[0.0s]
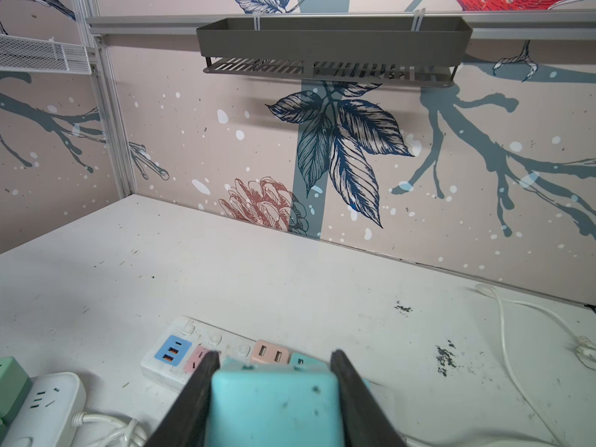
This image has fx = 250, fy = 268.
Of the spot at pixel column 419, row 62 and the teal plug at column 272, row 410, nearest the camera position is the teal plug at column 272, row 410.
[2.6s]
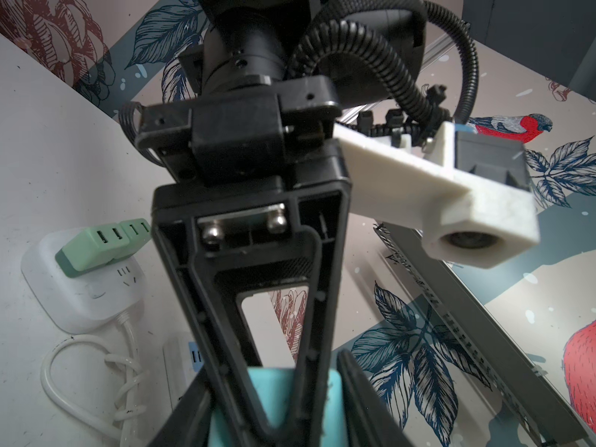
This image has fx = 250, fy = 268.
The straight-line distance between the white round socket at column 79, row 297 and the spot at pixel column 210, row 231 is 0.239 m.
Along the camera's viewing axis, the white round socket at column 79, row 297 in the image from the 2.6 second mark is 0.221 m out.
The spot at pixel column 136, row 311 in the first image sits 0.387 m from the camera.
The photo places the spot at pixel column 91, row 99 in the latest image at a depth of 0.513 m.
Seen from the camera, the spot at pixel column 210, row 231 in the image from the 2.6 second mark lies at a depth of 0.074 m.
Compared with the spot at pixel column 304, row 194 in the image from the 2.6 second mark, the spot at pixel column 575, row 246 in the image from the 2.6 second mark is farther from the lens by 0.502 m.
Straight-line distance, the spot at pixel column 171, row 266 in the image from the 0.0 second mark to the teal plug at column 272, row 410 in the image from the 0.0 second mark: 0.482 m.
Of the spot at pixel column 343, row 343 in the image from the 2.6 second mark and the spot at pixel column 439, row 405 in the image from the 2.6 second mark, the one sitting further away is the spot at pixel column 343, row 343 in the image from the 2.6 second mark.
